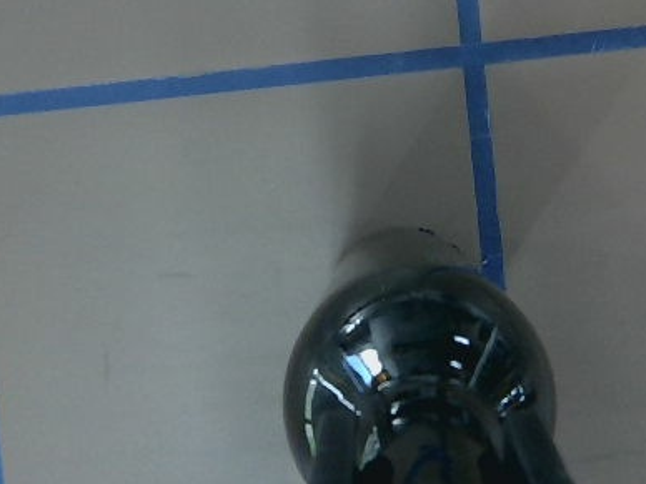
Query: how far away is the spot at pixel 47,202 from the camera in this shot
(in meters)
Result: Approx. 0.360 m
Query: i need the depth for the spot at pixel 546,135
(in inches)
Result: Approx. 13.4 in
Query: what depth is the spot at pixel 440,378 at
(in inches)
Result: Approx. 7.1 in
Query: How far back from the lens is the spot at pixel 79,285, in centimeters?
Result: Approx. 36.3 cm
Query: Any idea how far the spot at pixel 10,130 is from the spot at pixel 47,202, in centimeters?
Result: Approx. 3.6 cm
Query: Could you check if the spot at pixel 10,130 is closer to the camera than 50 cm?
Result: Yes
